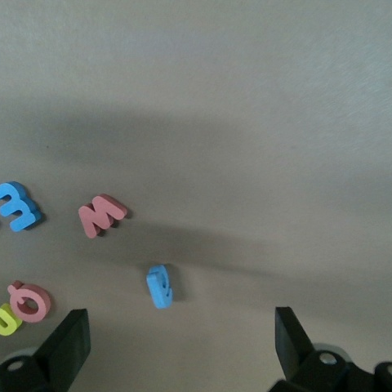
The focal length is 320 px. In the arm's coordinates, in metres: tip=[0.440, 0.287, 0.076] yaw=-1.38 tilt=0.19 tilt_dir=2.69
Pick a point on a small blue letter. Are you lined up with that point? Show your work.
Small blue letter: pixel (159, 286)
Going straight down, the gripper lands at: (200, 247)
Gap right in the image ≈ -0.028 m
Gap up in the image ≈ -0.023 m
Image right, in the arm's axes = (cos(yaw), sin(yaw)) = (cos(-1.38), sin(-1.38)) = (0.190, -0.982)
Image up, in the arm's axes = (-sin(yaw), cos(yaw)) = (0.982, 0.190)
Move = gap right × image right + gap up × image up = -0.028 × (0.190, -0.982) + (-0.023) × (0.982, 0.190) = (-0.028, 0.023) m
New position = tip + move = (0.440, 0.287) + (-0.028, 0.023) = (0.412, 0.310) m
Distance to move = √((-0.028)² + 0.023²) = 0.036 m
Lined up (within 0.02 m)? 0.036 ≥ 0.02, so no
